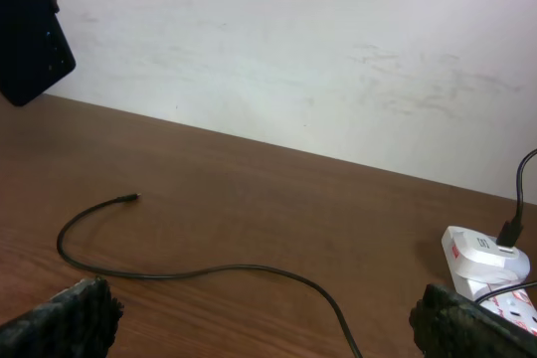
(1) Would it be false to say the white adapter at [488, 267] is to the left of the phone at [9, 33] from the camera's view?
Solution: yes
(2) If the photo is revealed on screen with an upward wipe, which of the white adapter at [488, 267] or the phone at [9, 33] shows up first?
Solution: the white adapter
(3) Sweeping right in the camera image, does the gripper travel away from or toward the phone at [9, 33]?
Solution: away from
